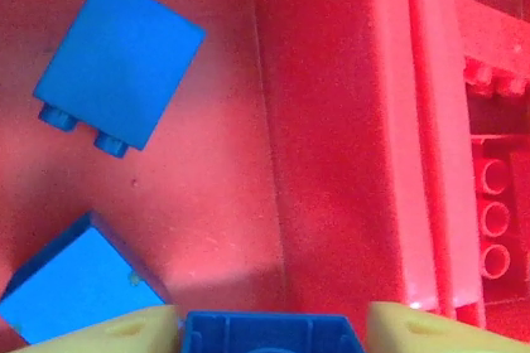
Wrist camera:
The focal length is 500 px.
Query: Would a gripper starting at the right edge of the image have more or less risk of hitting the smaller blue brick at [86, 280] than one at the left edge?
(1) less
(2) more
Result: (1) less
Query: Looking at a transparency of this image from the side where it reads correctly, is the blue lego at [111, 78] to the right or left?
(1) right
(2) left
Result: (2) left
